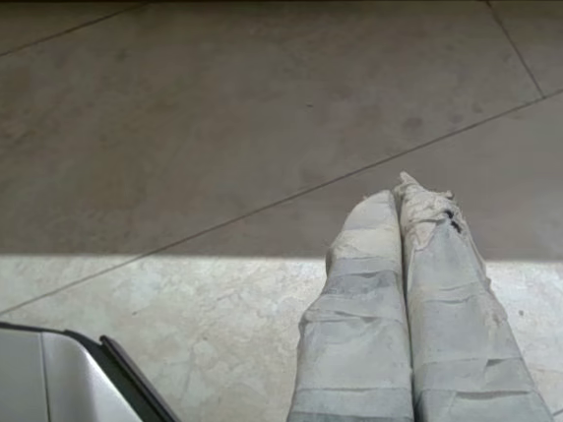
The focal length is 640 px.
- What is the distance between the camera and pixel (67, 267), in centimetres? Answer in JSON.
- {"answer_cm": 76.0}
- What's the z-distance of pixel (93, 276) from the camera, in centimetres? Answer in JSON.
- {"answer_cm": 75.1}
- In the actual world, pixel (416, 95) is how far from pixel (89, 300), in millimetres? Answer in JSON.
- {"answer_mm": 460}
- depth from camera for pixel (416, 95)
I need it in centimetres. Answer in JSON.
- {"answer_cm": 78.2}
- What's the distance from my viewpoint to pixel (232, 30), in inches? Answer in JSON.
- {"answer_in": 33.5}
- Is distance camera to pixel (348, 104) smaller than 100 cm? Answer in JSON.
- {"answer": true}
